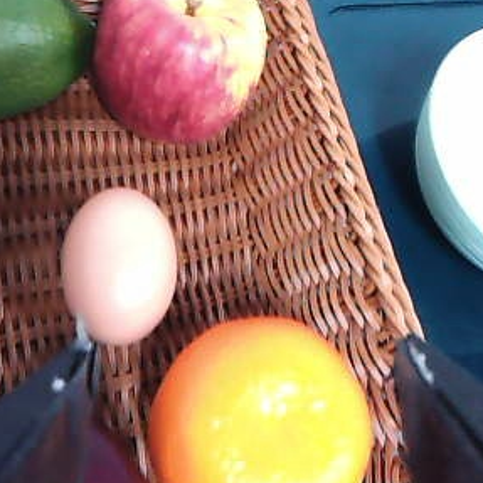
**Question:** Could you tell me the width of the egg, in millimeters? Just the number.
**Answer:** 43

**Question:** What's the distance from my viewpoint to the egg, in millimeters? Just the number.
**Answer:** 281

